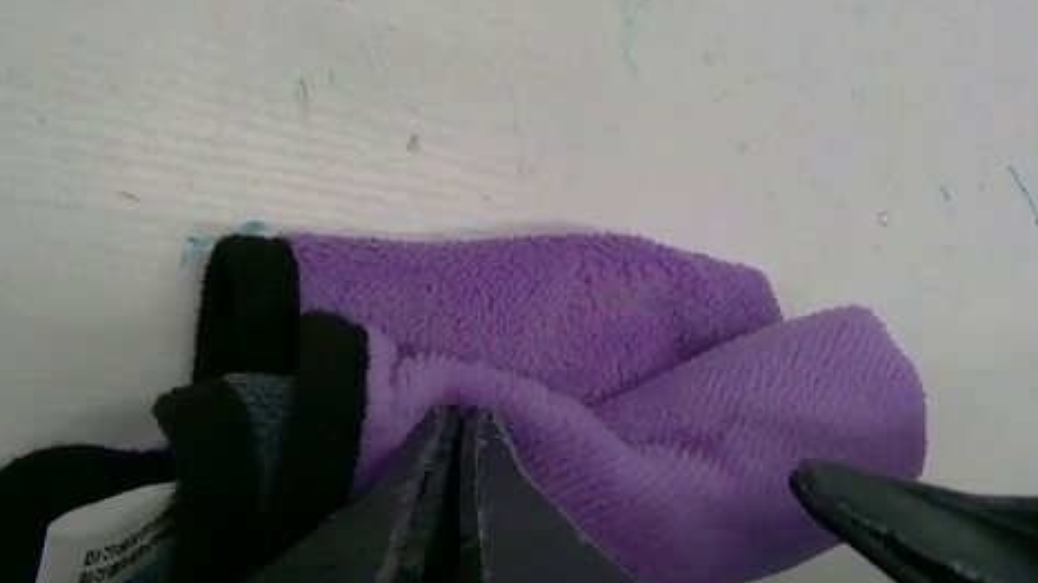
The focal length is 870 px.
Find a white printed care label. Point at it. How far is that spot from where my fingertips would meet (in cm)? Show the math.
Where the fingertips would meet: at (462, 431), depth ≈ 14.8 cm
White printed care label: at (112, 546), depth ≈ 10.8 cm
Ahead = object depth - fingertip depth = 10.8 - 14.8 = -4.0 cm
Right of the fingertips ≈ -4.2 cm
Down from the fingertips ≈ 0.8 cm
Total distance = sqrt(ahead^2 + right^2 + down^2) = sqrt((-4.0)^2 + (-4.2)^2 + 0.8^2) = 5.9 cm
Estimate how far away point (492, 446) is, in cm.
12.5
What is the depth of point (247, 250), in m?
0.145
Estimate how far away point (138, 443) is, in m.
0.145
